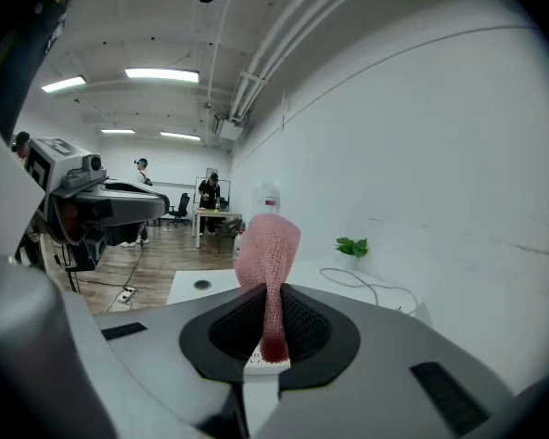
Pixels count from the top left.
Query: how far apart the spot at pixel column 149, row 247 and the spot at pixel column 230, row 207
In feet, please.
Result: ~8.3 ft
Query: Please determine how far apart the spot at pixel column 191, row 159 and the spot at pixel column 224, row 94 are. In feet, please.
Result: It's about 9.7 ft.
Query: How far away does the spot at pixel column 224, row 94 sit from the point where this was shot (feet)?
Result: It's about 7.6 ft away.
